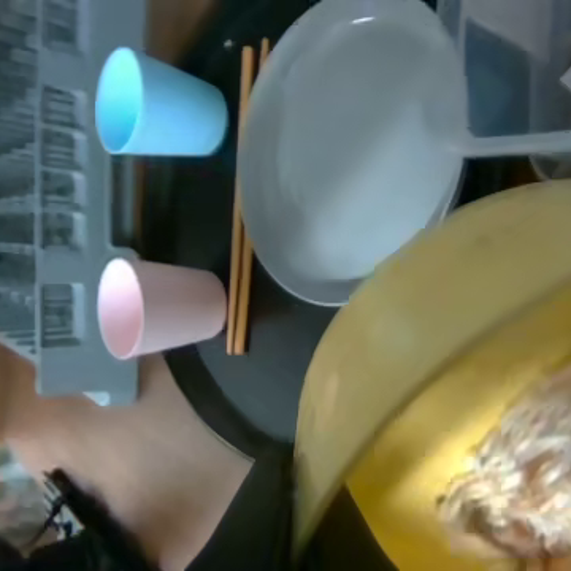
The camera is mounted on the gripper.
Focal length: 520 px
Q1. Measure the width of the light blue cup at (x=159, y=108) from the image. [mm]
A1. I'd put it at 66 millimeters.

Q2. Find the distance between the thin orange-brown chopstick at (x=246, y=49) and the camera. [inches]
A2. Roughly 16 inches.

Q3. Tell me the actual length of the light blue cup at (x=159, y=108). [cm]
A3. Approximately 10 centimeters.

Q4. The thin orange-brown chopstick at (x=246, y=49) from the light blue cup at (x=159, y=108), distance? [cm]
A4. They're about 8 centimeters apart.

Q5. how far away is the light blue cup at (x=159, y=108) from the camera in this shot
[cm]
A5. The light blue cup at (x=159, y=108) sits about 38 centimeters away.

